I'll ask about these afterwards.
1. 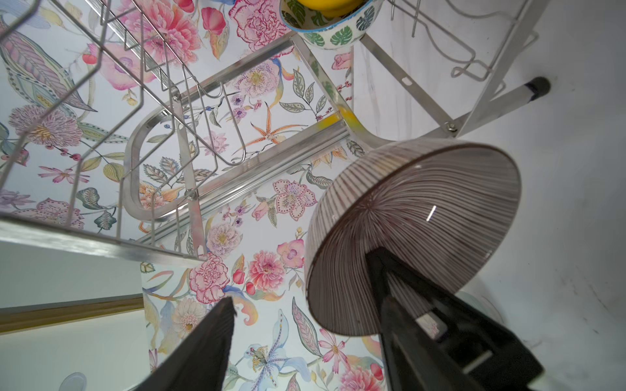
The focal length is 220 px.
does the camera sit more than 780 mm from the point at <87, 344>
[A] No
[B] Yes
[B] Yes

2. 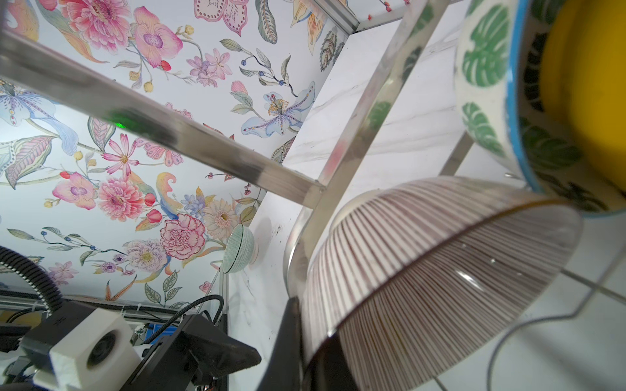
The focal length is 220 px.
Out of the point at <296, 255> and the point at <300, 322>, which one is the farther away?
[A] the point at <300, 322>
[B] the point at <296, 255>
[B] the point at <296, 255>

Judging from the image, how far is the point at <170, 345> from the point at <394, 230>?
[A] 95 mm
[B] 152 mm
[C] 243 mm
[C] 243 mm

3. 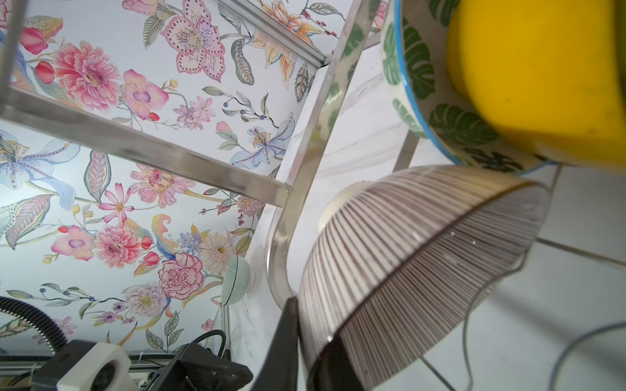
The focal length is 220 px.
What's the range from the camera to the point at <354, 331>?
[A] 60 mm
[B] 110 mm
[B] 110 mm

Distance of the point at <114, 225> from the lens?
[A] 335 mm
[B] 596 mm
[B] 596 mm

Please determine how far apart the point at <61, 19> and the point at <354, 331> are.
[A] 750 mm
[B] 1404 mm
[A] 750 mm

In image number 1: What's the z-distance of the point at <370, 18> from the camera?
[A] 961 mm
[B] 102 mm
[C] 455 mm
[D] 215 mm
[D] 215 mm

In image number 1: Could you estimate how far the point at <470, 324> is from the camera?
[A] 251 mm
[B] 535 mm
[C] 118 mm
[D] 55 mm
[C] 118 mm

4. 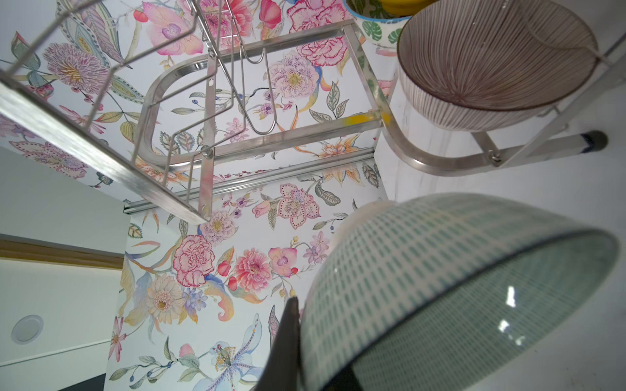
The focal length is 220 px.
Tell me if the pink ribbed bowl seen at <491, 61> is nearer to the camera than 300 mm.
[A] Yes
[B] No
[A] Yes

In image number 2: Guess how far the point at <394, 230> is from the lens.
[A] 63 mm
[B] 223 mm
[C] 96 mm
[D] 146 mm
[A] 63 mm

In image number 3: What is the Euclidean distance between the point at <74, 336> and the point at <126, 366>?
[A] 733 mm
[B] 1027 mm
[A] 733 mm

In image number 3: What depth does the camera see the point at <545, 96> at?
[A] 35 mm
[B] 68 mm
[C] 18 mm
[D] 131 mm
[B] 68 mm

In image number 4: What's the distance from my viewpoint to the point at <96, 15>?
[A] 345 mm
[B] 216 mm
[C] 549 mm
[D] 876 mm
[A] 345 mm

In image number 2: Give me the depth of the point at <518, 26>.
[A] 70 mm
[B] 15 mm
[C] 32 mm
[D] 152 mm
[A] 70 mm

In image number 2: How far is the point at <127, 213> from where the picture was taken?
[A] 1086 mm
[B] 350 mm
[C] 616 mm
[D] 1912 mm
[C] 616 mm

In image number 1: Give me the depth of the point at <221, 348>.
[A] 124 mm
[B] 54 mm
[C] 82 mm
[C] 82 mm

